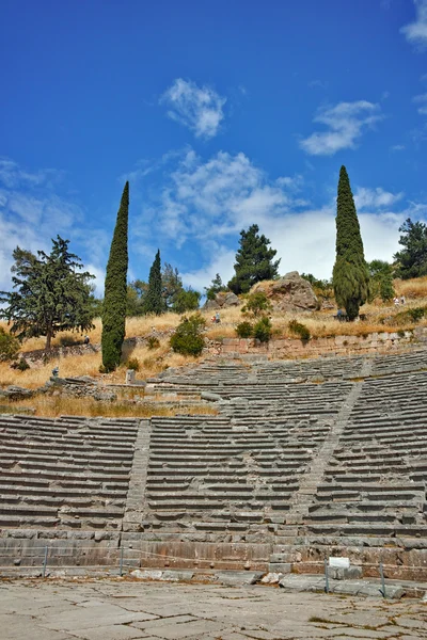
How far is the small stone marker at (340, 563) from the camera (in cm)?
878.9
